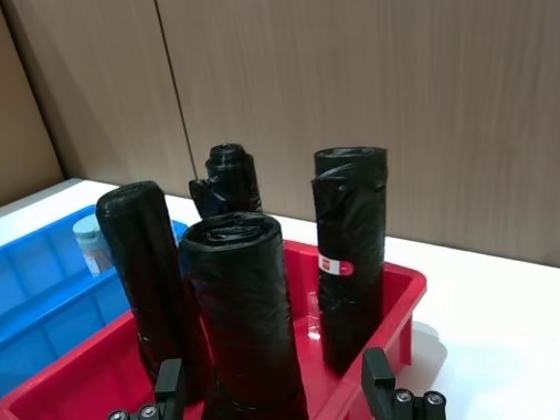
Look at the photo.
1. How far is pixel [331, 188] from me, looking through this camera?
About 10.5 inches.
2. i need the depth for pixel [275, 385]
8.7 inches or so.
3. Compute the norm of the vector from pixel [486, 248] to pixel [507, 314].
I get 3.9 inches.
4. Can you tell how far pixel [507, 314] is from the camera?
Maybe 14.3 inches.
